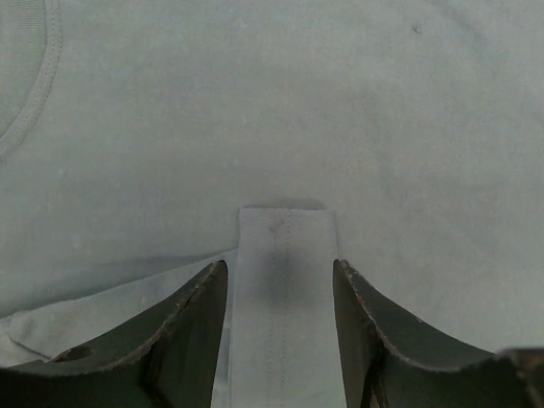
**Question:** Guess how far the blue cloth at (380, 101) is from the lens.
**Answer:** 19.7 cm

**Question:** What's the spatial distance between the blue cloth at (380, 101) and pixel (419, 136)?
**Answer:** 2.6 cm

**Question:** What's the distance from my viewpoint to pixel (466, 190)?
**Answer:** 20.0 cm

